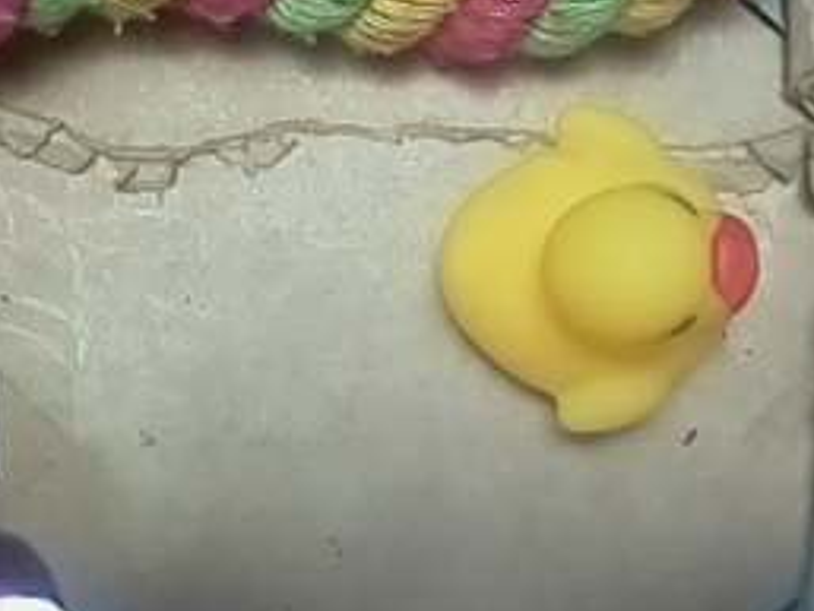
### Not the length, the width: how wide is the yellow duck @ 597,273? Give it in mm. Roughly is fine. Answer in JSON.
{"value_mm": 30}

